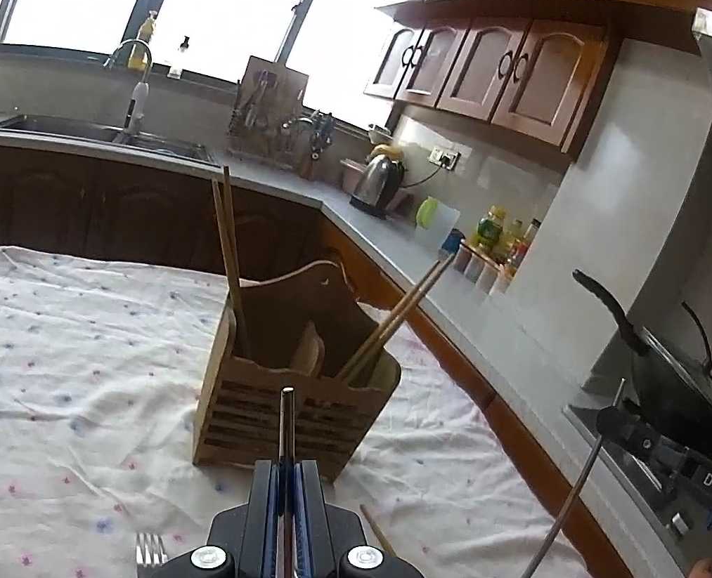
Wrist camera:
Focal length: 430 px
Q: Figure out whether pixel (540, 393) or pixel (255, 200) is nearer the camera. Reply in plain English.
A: Pixel (540, 393) is the nearer one.
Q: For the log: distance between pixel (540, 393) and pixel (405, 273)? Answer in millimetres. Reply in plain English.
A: They're about 424 mm apart.
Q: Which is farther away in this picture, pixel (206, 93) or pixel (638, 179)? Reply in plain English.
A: Pixel (206, 93), I'd say.
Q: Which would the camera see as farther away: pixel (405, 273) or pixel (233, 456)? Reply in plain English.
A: I'd go with pixel (405, 273).
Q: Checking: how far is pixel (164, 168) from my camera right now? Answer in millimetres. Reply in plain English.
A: The camera is 1162 mm from pixel (164, 168).
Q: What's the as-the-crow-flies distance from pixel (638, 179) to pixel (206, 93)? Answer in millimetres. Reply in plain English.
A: Looks like 1585 mm.
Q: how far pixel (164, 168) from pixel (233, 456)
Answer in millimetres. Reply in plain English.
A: Looks like 1068 mm.
